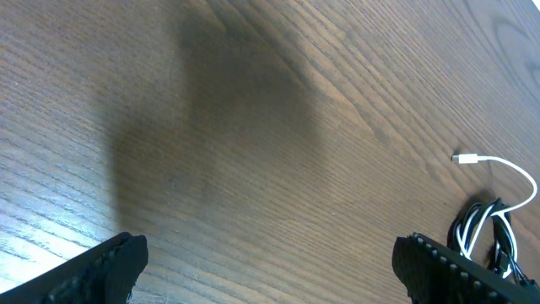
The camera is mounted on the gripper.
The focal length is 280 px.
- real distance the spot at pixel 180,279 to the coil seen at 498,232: 37 centimetres.
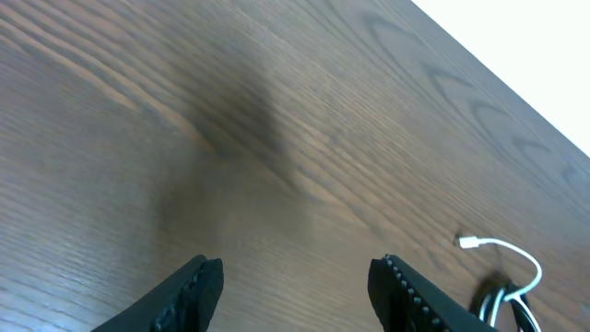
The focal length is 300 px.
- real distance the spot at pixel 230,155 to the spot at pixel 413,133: 22 centimetres.
